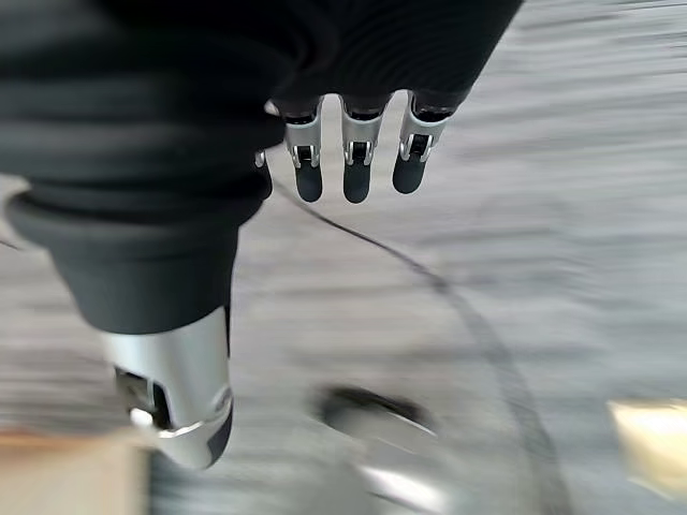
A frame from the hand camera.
depth reading for the surface at [277, 337]: 0.608 m
depth to the surface at [44, 263]: 0.793 m
estimated depth of the surface at [337, 294]: 0.599 m
the surface at [440, 129] depth from viewpoint: 0.135 m
camera range to the surface at [107, 394]: 0.674 m
